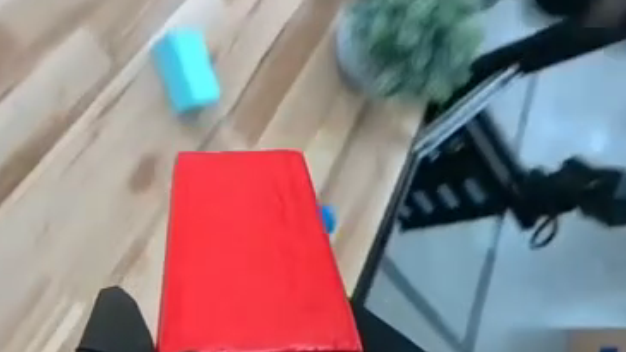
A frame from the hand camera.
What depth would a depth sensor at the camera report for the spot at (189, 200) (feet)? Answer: 0.4 feet
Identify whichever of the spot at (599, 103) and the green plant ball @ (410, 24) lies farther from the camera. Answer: the spot at (599, 103)
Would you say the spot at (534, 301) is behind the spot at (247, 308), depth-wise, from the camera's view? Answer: yes
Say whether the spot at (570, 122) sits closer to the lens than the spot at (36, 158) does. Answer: no
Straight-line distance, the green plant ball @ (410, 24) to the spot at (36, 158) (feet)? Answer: 1.2 feet
